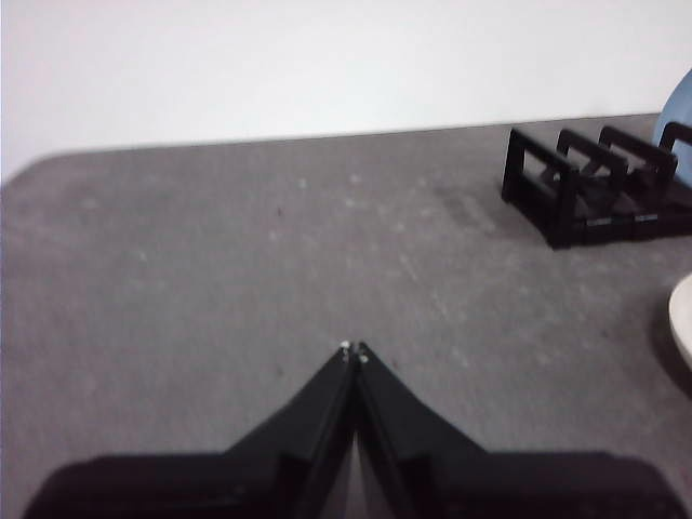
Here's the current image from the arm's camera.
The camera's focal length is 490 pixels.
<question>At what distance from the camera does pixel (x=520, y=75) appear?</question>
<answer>78.4 cm</answer>
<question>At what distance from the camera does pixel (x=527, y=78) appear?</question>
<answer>78.9 cm</answer>
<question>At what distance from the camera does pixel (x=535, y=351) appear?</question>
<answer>32.5 cm</answer>
